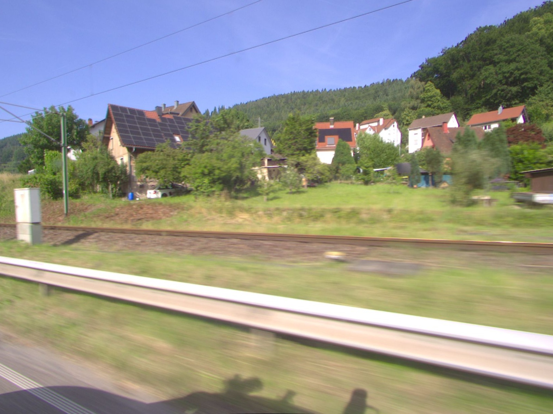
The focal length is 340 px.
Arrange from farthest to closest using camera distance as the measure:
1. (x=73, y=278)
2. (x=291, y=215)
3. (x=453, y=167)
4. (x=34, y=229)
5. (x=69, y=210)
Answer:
(x=69, y=210) > (x=453, y=167) > (x=291, y=215) > (x=34, y=229) > (x=73, y=278)

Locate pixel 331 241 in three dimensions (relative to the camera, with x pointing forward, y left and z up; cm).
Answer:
(838, -134, -83)

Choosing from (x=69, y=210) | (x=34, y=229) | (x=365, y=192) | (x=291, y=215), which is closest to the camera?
(x=34, y=229)

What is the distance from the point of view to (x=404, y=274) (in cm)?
494

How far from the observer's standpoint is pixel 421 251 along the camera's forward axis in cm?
662

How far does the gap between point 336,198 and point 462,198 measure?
8.86 m

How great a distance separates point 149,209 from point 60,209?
32.7 ft

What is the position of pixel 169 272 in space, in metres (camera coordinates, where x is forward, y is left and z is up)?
(6.00, 1.92, -1.13)

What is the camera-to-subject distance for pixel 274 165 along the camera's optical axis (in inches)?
1759

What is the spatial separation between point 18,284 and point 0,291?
40 centimetres

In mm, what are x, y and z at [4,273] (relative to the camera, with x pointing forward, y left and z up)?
(5520, 4533, -1067)

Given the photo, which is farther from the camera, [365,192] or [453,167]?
[365,192]

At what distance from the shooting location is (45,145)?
44.8m

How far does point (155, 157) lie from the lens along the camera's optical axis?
29166mm

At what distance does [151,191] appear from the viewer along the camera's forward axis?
3155 cm

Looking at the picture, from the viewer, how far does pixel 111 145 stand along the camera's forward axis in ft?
124

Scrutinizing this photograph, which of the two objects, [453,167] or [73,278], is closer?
[73,278]

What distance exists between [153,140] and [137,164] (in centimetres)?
601

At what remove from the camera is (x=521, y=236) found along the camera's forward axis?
33.5ft

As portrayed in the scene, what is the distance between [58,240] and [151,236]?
3939mm

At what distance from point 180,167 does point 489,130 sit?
27619mm

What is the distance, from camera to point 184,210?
20460 mm

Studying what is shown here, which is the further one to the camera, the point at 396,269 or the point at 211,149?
the point at 211,149
